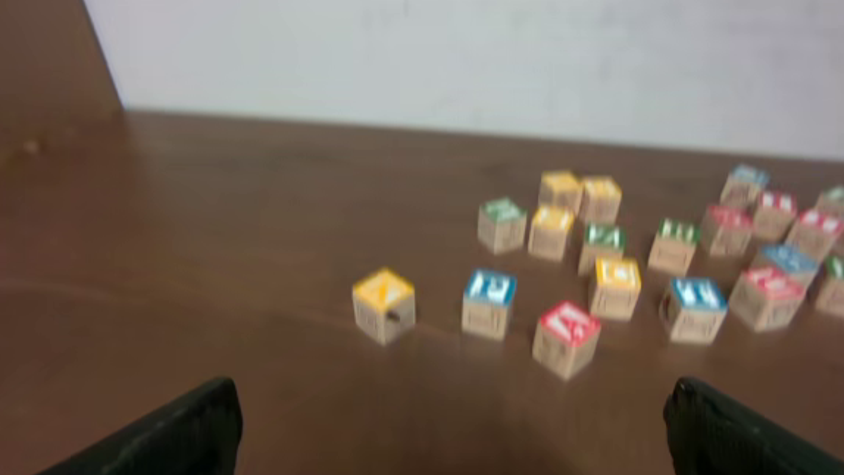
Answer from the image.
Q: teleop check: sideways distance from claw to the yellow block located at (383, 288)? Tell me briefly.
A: Approximately 4.4 centimetres to the left.
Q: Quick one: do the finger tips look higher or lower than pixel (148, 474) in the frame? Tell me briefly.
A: The finger tips are higher in the frame.
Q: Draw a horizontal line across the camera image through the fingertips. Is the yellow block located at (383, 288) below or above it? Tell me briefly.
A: In the camera image, the yellow block located at (383, 288) is above the fingertips.
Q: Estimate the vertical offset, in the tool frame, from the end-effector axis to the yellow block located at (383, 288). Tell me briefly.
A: The gripper should go 9.6 centimetres down.
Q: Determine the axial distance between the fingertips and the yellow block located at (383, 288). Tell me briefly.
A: Around 19.4 centimetres forward.
